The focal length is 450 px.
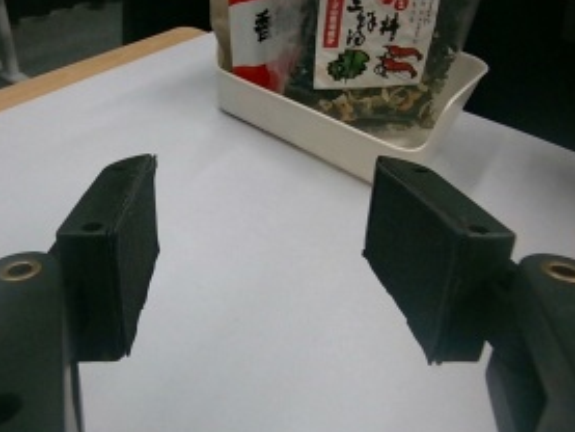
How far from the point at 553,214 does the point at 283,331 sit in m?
0.295

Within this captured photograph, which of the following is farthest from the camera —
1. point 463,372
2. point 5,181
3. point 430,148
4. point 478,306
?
point 430,148

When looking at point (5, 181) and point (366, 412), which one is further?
point (5, 181)

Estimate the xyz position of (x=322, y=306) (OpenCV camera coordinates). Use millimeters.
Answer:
(22, 60, 306)

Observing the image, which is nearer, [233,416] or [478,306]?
[478,306]

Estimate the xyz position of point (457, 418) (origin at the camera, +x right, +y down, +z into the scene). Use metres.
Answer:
(0.095, 0.114, 0.266)

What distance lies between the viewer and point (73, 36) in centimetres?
210.4

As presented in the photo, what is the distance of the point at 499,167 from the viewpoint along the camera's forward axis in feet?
1.588

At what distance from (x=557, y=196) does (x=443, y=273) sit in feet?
1.453

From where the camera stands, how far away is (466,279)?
82 mm

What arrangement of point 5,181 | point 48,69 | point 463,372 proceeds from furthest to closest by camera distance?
point 48,69 → point 5,181 → point 463,372

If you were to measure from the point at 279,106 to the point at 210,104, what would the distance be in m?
0.102

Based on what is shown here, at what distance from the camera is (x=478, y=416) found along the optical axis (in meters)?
0.270

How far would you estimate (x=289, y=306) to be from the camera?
0.985 feet

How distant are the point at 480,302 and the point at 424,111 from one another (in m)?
0.364

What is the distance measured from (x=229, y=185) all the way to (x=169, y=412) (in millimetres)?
200

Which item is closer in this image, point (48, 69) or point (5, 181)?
point (5, 181)

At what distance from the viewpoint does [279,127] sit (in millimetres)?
436

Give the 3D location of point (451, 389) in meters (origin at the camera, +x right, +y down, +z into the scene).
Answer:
(0.096, 0.103, 0.280)

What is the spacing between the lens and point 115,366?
24.4 cm

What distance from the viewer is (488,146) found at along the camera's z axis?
516 mm

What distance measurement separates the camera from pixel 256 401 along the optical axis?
9.71 inches

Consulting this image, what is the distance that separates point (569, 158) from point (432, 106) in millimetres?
206
